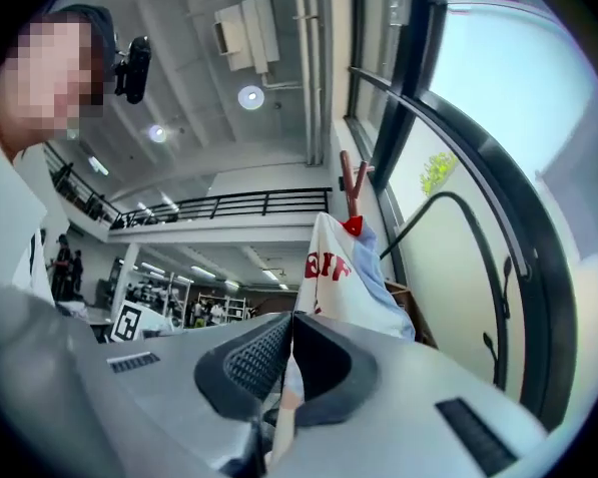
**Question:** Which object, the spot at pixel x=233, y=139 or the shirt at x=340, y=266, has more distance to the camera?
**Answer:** The spot at pixel x=233, y=139

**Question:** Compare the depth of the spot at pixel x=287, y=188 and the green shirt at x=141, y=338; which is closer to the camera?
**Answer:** I'd need a view that shows the green shirt, and this one doesn't.

